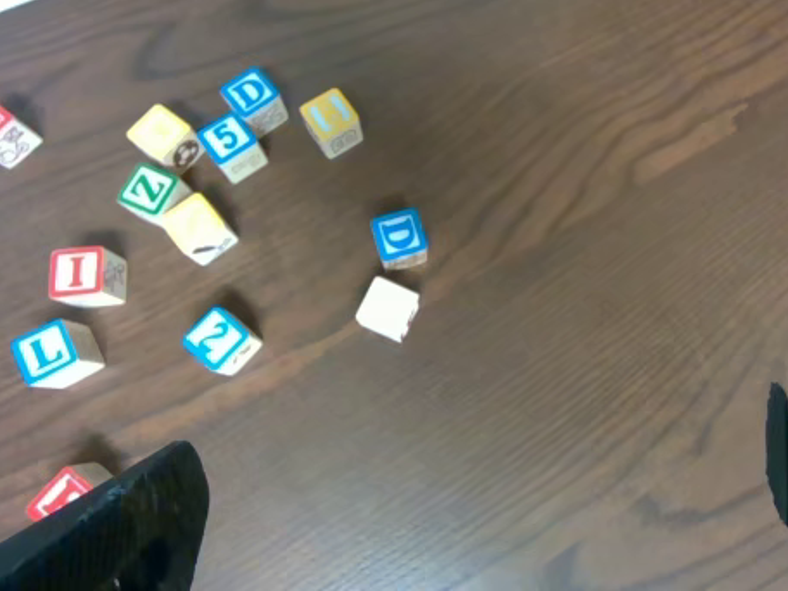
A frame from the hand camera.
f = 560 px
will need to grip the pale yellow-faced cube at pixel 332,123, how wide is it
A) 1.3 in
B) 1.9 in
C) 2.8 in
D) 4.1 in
A)
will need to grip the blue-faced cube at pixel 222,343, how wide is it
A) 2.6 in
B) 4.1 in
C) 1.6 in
C)
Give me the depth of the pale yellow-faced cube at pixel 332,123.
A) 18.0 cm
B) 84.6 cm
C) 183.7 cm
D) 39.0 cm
D)
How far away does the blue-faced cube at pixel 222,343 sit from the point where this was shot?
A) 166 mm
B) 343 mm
B)
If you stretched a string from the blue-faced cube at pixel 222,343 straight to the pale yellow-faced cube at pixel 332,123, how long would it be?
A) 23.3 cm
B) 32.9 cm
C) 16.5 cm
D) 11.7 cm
C)
